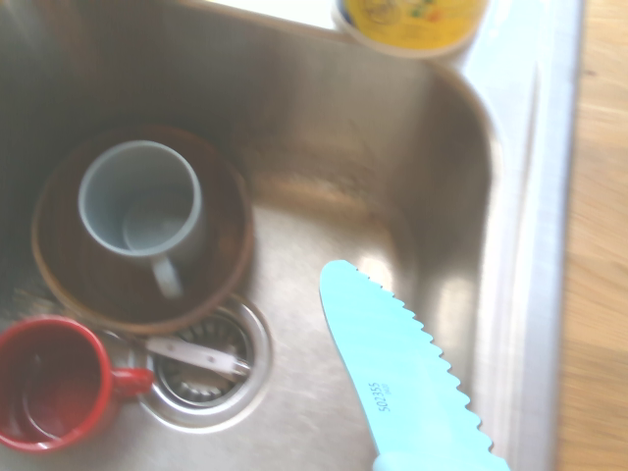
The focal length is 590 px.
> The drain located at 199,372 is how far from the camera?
482 mm
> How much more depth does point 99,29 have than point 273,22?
55 mm
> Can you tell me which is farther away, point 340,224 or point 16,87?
point 340,224
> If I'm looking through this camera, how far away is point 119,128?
508 mm
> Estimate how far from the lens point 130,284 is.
478 mm
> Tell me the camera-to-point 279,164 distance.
522 mm
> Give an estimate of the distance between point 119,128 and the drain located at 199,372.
216 mm
